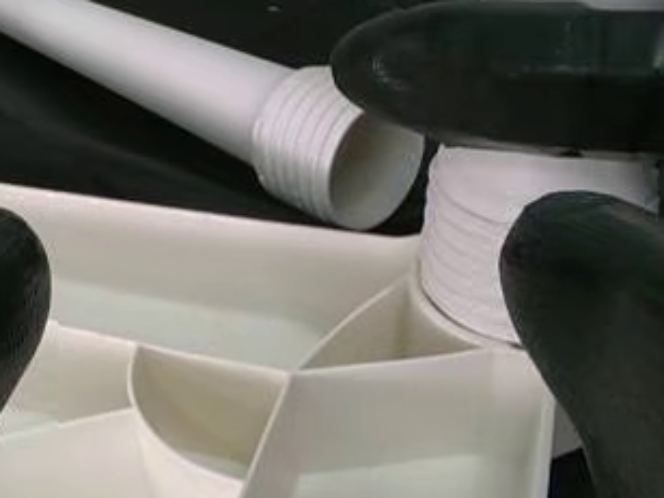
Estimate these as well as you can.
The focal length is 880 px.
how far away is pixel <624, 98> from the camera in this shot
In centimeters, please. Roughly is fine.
16 cm.
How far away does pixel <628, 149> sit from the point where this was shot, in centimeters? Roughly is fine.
16 cm.
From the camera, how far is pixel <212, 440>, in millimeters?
213 mm.
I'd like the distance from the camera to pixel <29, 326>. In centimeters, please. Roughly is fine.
9 cm.
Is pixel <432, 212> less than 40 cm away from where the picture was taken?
Yes.
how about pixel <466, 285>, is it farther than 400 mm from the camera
No.
